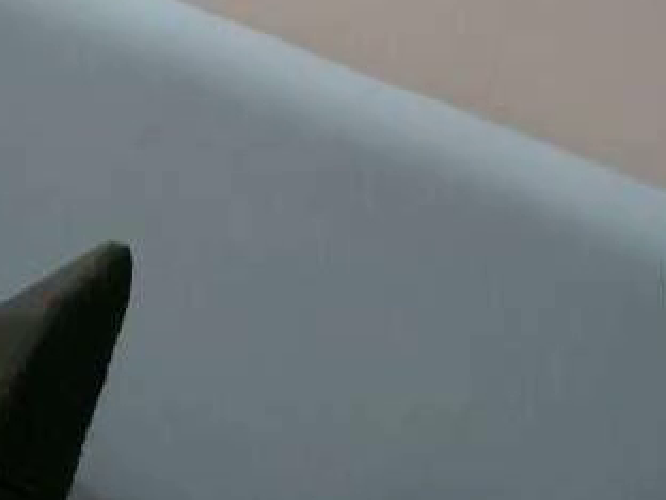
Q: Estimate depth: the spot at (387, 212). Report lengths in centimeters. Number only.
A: 62.2
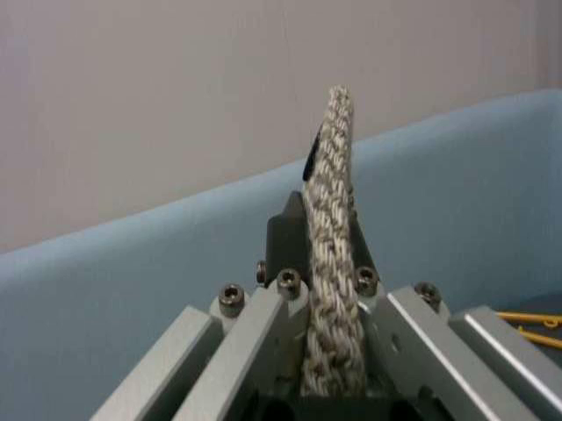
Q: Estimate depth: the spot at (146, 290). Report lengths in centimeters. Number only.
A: 56.6
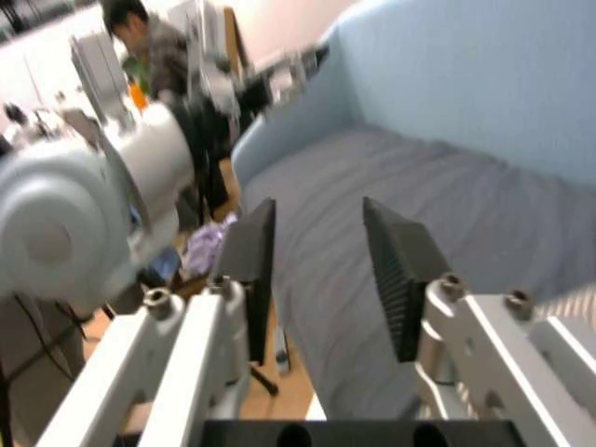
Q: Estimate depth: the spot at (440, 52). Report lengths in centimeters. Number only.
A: 82.8
